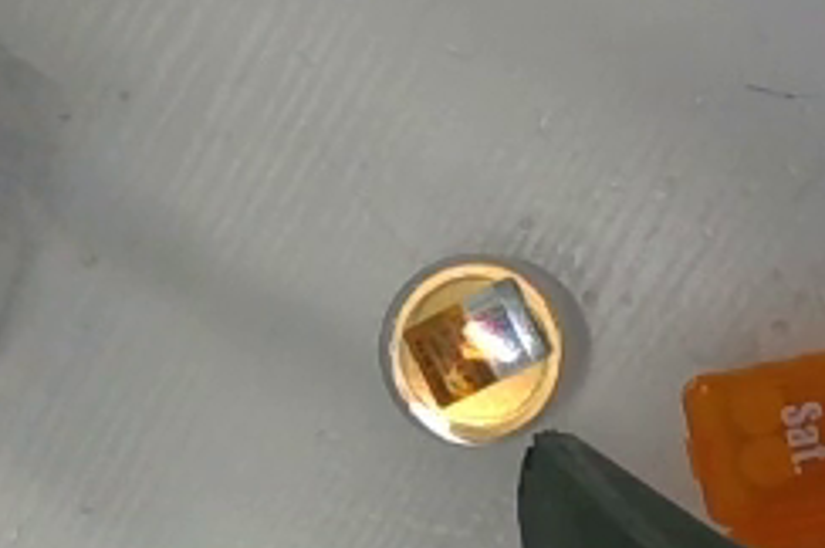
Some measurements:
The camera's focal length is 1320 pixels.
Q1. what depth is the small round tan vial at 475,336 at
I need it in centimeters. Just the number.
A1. 26.8

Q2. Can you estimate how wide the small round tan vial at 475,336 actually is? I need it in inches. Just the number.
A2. 1.5

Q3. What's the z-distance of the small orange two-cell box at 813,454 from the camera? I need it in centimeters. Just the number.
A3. 23.4

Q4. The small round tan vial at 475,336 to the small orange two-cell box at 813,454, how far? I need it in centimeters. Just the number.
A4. 6.8

